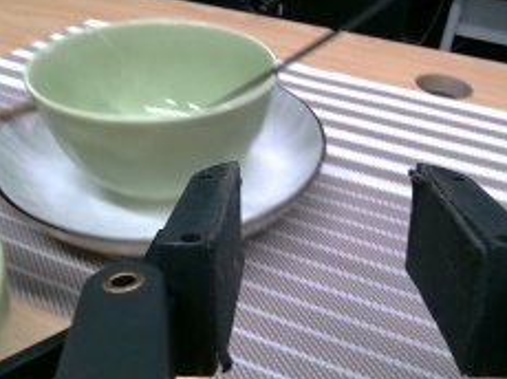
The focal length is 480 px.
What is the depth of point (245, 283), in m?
0.23
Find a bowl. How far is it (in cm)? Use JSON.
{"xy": [150, 106], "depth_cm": 29.4}
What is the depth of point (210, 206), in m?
0.08
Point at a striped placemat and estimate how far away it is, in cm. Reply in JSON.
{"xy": [338, 349], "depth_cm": 20.1}
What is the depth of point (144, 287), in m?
0.07
